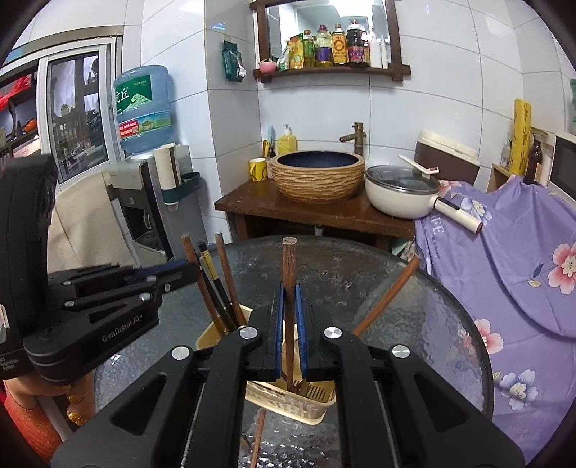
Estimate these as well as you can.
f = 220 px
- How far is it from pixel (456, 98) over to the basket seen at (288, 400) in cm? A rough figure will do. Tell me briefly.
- Roughly 123 cm.
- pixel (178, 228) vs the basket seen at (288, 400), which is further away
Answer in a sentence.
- Pixel (178, 228) is further away.
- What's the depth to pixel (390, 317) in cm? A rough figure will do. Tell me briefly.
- Maybe 37 cm.
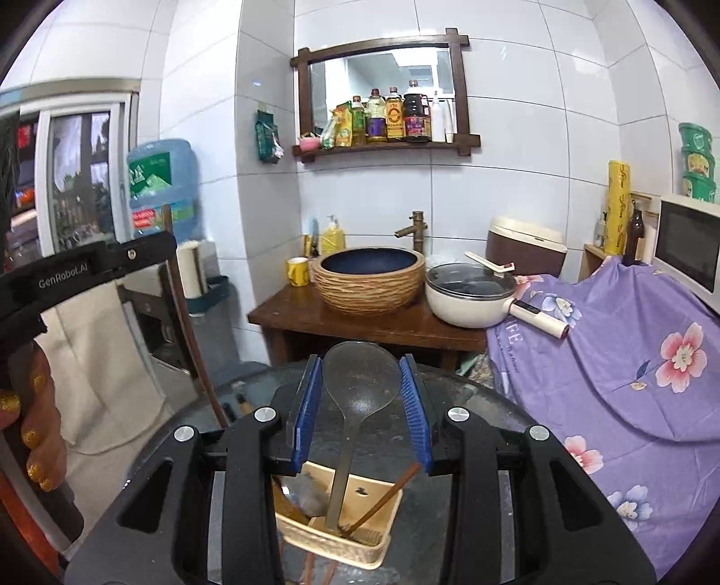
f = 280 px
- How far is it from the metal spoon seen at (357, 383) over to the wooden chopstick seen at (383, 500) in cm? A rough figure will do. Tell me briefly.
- Roughly 17 cm.
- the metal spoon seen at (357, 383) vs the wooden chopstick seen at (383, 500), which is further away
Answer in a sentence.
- The wooden chopstick is further away.
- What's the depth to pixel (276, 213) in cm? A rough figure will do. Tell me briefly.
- Maybe 107 cm.
